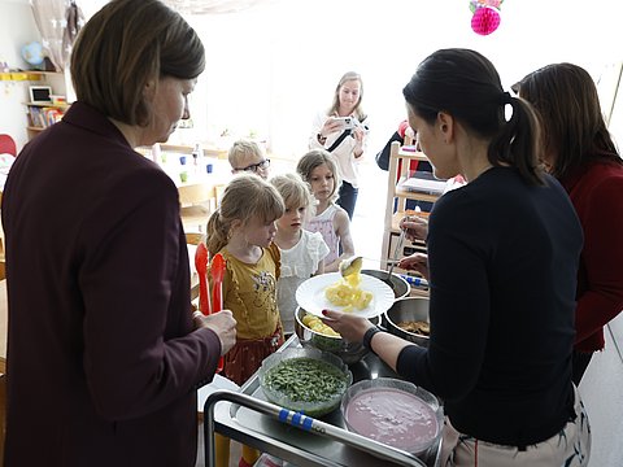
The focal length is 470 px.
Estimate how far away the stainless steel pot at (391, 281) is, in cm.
152.0
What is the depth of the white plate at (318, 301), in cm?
131.0
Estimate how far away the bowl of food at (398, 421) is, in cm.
96.5
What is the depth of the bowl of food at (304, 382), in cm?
103.2
